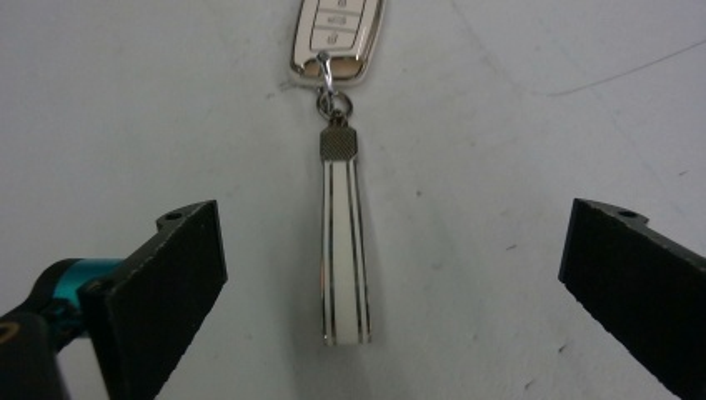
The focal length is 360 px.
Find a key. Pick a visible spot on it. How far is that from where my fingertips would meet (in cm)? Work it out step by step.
Where the fingertips would meet: at (381, 220), depth ≈ 11.2 cm
Key: at (338, 22), depth ≈ 18.1 cm
Ahead = object depth - fingertip depth = 18.1 - 11.2 = 6.9 cm
Right of the fingertips ≈ -1.6 cm
Down from the fingertips ≈ -9.6 cm
Straight-line distance = √(ahead² + right² + down²) = √(6.9² + (-1.6)² + (-9.6)²) = 11.9 cm
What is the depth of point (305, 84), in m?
0.179
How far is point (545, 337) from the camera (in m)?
0.141
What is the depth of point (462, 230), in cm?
15.5
